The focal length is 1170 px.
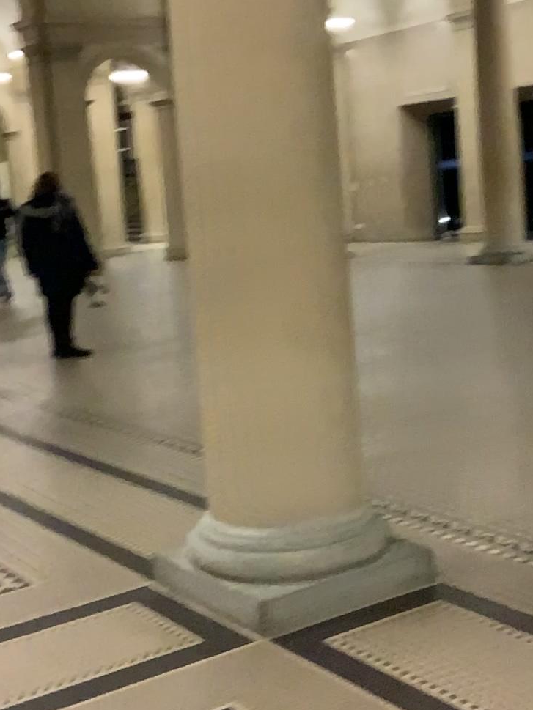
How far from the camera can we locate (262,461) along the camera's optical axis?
12.7 feet

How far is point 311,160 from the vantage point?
148 inches

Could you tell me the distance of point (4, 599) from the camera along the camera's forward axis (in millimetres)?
4240

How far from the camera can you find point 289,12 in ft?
12.1

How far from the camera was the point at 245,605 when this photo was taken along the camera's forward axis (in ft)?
12.5

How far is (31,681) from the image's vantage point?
351 cm

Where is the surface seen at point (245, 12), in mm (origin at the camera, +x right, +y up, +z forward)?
(-65, 1092, 3665)

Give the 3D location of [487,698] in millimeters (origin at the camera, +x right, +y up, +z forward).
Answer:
(589, -911, 3176)

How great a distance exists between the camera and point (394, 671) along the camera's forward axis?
3403mm

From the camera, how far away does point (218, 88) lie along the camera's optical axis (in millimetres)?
3693

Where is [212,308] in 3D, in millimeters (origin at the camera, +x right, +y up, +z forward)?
(-175, 153, 3836)

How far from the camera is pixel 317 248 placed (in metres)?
3.83

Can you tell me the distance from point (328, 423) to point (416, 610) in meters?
0.67
